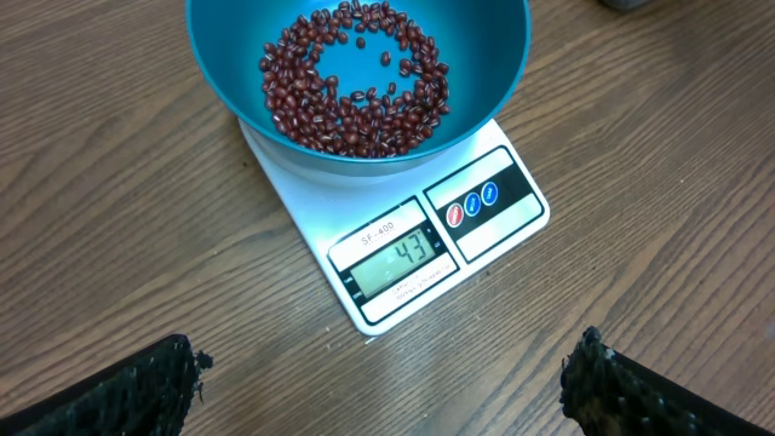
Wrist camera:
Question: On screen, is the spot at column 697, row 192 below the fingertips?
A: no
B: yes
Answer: A: no

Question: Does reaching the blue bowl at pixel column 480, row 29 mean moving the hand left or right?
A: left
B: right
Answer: B: right

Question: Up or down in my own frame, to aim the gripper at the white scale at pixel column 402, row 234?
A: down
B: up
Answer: A: down

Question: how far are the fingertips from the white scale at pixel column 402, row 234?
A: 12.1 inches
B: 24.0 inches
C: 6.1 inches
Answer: C: 6.1 inches

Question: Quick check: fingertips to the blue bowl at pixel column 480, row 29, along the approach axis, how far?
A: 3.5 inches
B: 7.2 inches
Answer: B: 7.2 inches

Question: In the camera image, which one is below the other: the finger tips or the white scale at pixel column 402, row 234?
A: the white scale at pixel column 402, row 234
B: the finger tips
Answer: B: the finger tips

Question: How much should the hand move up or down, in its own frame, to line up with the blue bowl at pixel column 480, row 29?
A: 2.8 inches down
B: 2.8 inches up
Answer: B: 2.8 inches up

